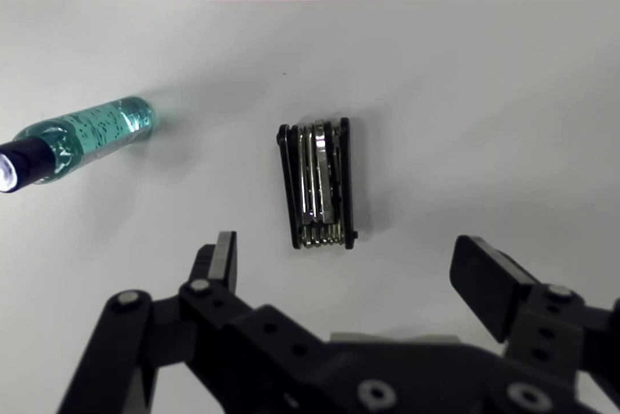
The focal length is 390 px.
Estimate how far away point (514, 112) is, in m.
0.233
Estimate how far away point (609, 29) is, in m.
0.208
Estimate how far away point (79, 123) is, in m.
0.225
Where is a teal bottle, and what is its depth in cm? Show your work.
Location: (81, 138)
Edge pixels: (55, 117), (80, 167)
Span in pixels = sqrt((80 - 55)**2 + (167 - 117)**2) = 56 px
Actual span ~ 3.0 cm
Depth = focal length * actual span / span in pixels = 390 * 3.0 / 56 = 20.9 cm
